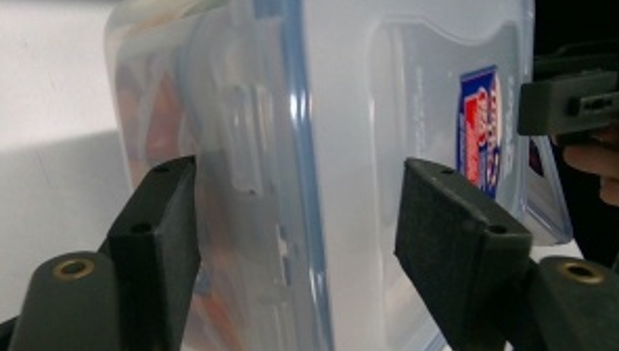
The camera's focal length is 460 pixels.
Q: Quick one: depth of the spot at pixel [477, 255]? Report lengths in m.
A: ~0.079 m
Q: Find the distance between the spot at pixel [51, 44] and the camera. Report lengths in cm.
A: ~16.0 cm
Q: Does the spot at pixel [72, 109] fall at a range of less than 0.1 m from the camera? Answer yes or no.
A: no
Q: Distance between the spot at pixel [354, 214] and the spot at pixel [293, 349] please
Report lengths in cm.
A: ~3.7 cm
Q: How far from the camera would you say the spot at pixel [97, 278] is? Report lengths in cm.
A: ~6.8 cm
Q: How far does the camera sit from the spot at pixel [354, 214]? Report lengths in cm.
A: ~11.8 cm
